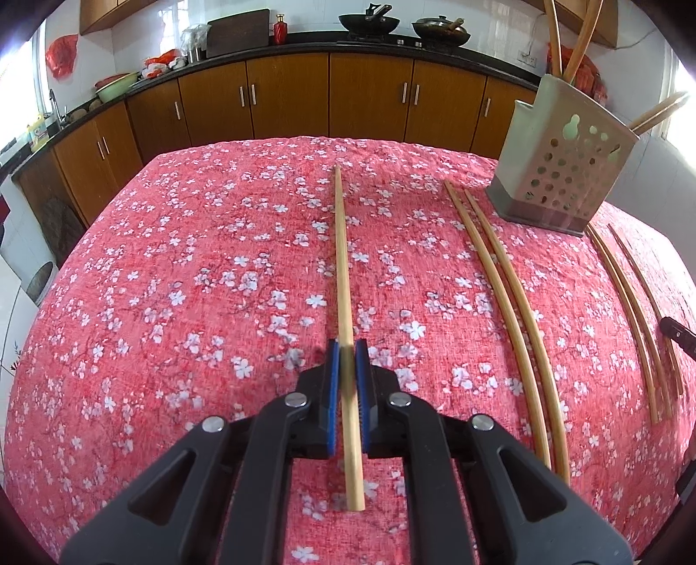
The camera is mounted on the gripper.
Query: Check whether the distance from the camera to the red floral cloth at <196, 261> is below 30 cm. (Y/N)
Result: Y
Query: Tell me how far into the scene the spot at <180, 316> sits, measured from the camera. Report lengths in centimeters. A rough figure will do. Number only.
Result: 14
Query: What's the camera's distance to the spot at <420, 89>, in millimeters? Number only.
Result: 963
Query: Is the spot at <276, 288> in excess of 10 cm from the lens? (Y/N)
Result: Y
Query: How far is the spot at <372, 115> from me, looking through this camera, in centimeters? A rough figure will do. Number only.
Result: 108
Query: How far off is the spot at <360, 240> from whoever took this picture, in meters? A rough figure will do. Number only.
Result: 0.18
